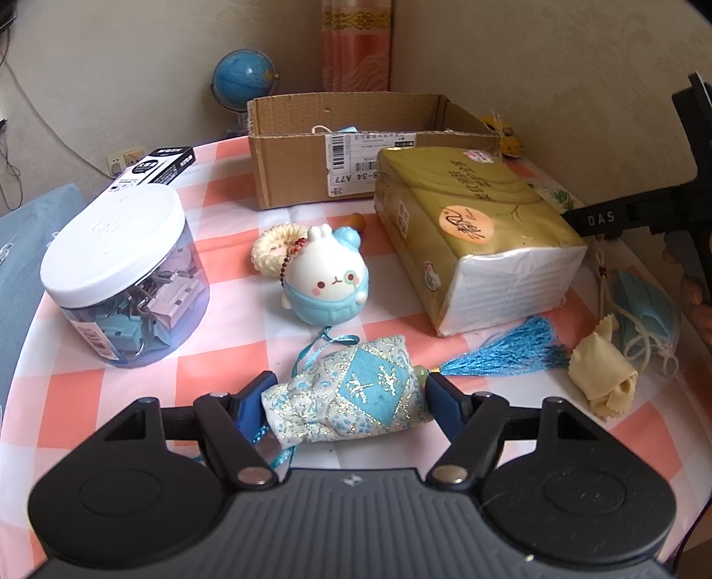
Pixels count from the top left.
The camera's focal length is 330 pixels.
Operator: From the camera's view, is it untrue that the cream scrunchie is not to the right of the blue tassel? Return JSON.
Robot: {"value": "no"}
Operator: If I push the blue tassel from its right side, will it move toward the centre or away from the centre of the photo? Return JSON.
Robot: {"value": "toward the centre"}
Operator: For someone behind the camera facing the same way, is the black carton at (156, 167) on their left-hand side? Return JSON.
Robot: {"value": "yes"}
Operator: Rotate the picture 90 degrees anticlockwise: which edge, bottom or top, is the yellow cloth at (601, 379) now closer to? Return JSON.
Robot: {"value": "top"}
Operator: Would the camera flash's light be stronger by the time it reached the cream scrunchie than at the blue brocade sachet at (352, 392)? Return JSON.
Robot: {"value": "no"}
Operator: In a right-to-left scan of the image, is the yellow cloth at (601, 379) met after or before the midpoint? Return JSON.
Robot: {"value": "before"}
